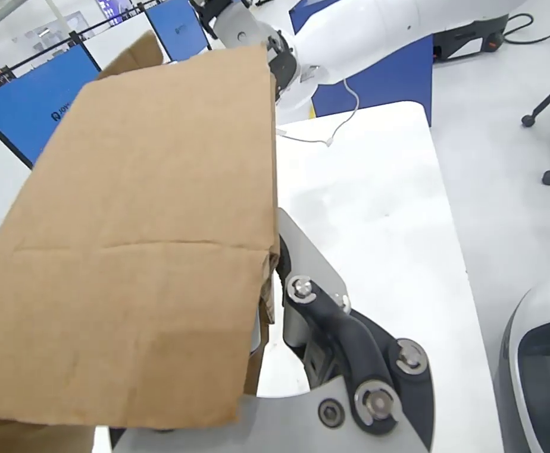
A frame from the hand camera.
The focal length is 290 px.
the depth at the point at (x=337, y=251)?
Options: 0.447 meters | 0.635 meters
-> 0.447 meters
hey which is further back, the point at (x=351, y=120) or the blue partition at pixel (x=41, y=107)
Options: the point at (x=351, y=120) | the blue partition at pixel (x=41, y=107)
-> the blue partition at pixel (x=41, y=107)
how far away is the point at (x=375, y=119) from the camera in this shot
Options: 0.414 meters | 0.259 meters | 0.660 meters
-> 0.660 meters
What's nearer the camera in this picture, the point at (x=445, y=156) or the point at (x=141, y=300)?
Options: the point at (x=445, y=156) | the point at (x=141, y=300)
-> the point at (x=141, y=300)
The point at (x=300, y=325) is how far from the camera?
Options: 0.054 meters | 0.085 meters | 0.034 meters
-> 0.085 meters
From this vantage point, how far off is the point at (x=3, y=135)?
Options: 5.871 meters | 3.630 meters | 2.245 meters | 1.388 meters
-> 2.245 meters
